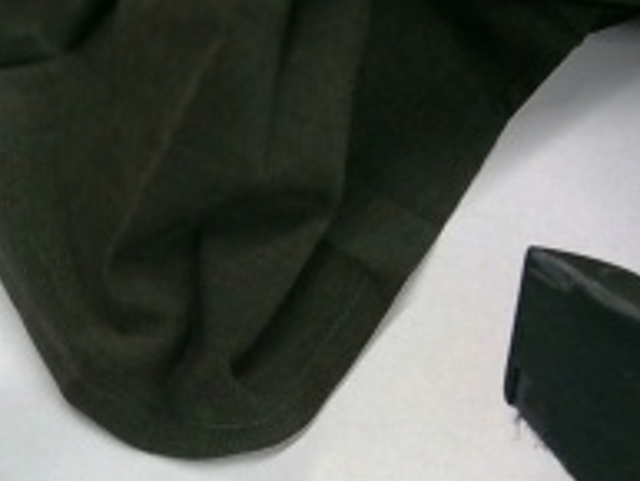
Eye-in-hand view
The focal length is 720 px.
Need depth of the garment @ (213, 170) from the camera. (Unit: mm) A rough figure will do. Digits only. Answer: 199
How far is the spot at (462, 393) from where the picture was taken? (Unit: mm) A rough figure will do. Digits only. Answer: 242
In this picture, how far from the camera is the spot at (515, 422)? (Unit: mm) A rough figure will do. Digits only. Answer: 242
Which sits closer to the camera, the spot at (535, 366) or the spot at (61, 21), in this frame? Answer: spot at (535, 366)
